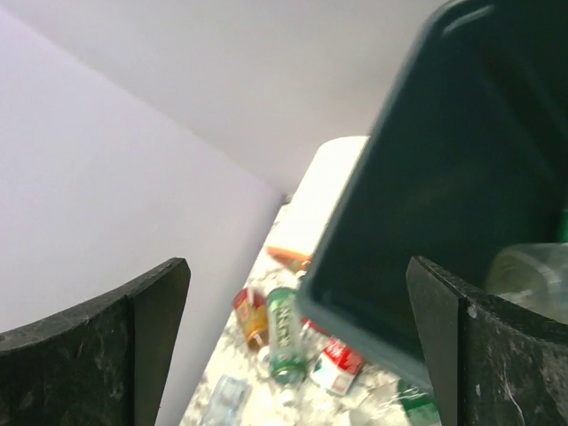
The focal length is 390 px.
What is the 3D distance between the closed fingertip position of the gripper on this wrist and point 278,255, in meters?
0.339

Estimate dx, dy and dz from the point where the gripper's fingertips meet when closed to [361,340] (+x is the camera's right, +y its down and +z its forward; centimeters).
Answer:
(3.5, 4.6, 4.6)

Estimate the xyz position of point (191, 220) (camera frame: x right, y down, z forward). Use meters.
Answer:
(-0.226, 0.019, 0.969)

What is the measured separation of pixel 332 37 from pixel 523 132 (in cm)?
24.7

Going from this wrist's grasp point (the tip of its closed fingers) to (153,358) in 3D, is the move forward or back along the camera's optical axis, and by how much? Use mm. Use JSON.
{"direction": "back", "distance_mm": 31}

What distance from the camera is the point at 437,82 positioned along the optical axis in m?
0.296

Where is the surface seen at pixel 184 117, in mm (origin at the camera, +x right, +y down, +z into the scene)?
(-229, -220, 909)

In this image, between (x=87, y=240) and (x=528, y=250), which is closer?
(x=528, y=250)

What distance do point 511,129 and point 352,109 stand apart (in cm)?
27.5

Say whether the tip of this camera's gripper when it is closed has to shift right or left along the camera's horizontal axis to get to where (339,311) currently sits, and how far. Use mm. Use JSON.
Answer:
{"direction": "right", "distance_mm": 30}

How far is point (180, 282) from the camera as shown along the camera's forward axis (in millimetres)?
142

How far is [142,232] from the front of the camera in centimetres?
90.8

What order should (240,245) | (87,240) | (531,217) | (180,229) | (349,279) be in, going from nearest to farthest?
(349,279), (531,217), (87,240), (180,229), (240,245)

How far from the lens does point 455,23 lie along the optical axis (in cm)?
29.0

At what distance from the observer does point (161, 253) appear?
3.049 feet

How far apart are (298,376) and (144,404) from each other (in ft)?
1.926

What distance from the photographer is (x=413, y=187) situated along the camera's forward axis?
0.939 ft

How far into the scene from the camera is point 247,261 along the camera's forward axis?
41.30 inches

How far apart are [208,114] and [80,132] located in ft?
0.896

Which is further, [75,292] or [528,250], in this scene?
[75,292]

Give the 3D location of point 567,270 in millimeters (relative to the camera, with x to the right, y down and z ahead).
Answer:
(181, 37, 230)

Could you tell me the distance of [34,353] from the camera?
0.069m

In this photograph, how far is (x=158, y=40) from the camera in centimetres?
64.5

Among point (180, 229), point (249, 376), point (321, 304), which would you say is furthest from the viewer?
point (180, 229)

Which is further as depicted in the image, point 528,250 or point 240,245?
point 240,245

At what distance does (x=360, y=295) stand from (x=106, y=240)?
74.6 cm

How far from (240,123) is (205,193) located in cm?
25.8
